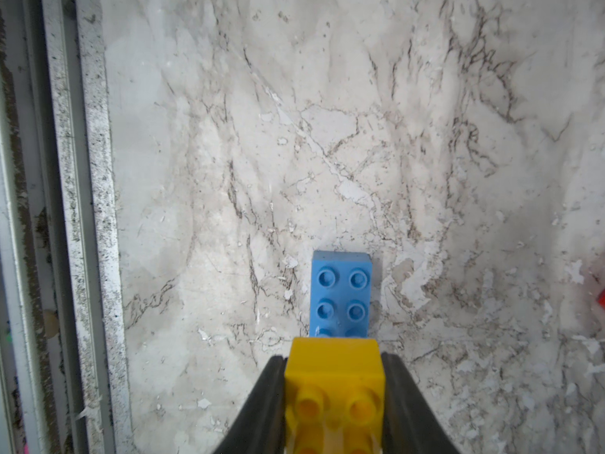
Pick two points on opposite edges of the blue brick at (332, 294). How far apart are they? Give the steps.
Real size ≈ 3.1 cm
Edges: (310, 293), (370, 296)
Size in the image = sqrt((370 - 310)^2 + (296 - 293)^2) = 60 px
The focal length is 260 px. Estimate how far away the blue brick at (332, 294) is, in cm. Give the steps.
Distance = focal length * real size / size in the image = 260 * 3.1 / 60 = 13.4 cm
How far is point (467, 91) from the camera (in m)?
0.145
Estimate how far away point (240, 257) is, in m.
0.154
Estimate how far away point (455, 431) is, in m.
0.170
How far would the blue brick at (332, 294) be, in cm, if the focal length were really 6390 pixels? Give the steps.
Distance = focal length * real size / size in the image = 6390 * 3.1 / 60 = 330.1 cm
